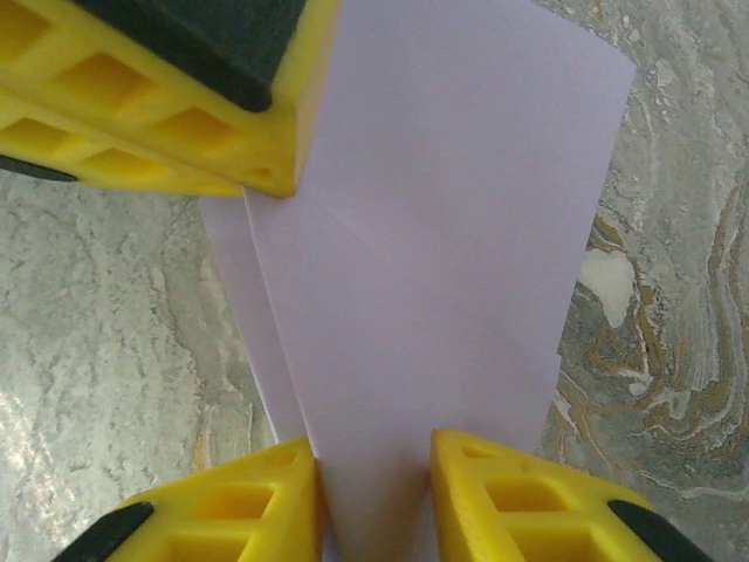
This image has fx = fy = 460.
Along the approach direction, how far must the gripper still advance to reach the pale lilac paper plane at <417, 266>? 1.3 inches
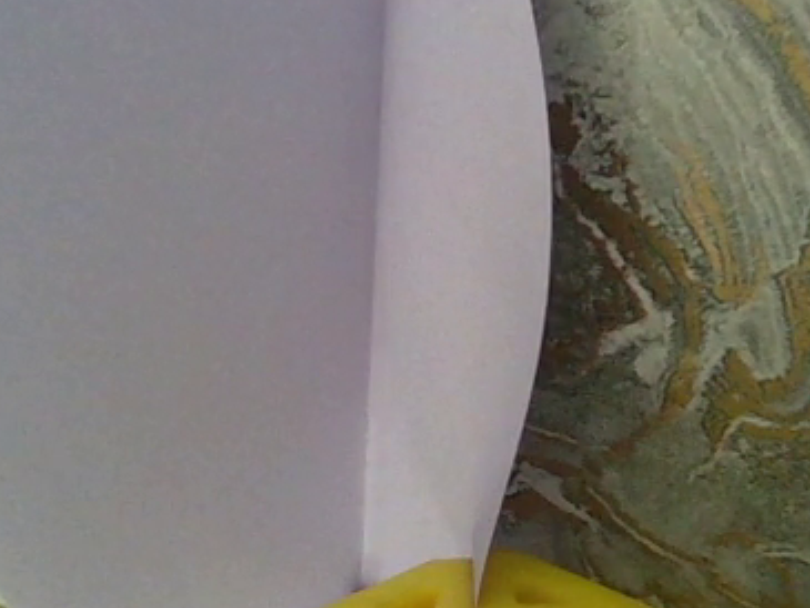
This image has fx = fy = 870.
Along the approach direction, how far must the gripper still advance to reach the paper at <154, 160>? 1.1 inches
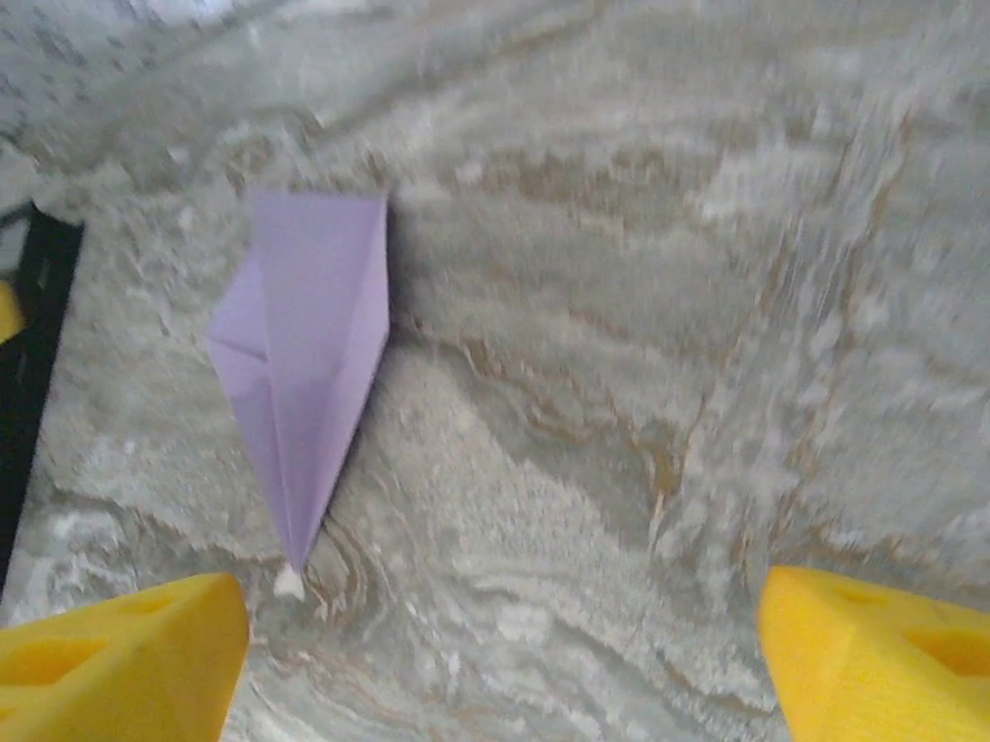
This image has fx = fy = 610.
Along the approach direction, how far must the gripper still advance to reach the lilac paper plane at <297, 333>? 10.2 inches
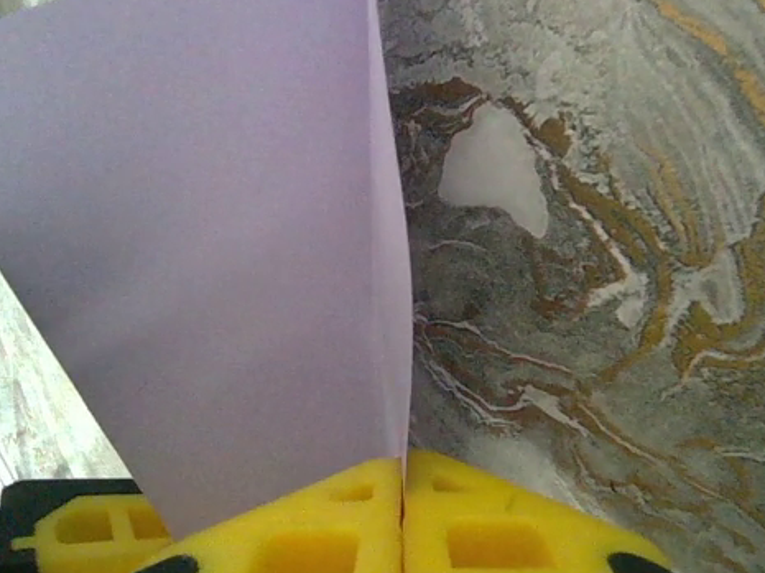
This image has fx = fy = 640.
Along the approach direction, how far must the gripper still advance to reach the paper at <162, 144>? 0.9 inches
